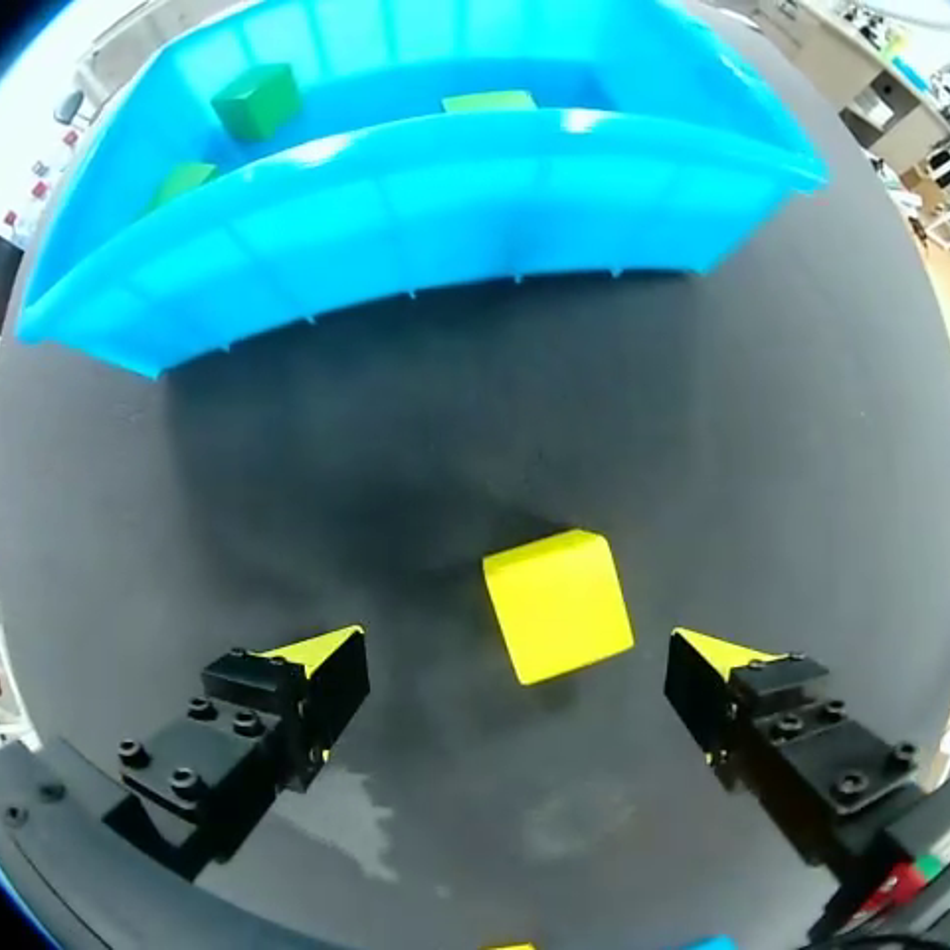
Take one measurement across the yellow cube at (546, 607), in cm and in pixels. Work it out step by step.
True size ~ 3.0 cm
Endpoints: (499, 623), (617, 584)
Apparent size = sqrt((617 - 499)**2 + (623 - 584)**2) = 124 px
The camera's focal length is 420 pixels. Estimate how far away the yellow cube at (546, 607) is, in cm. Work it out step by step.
Distance = focal length * true size / apparent size = 420 * 3.0 / 124 = 10.2 cm
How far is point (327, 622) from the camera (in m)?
0.118
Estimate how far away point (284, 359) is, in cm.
12.1
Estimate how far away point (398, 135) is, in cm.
5.3
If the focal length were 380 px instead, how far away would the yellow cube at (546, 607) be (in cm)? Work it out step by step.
Distance = focal length * true size / apparent size = 380 * 3.0 / 124 = 9.2 cm
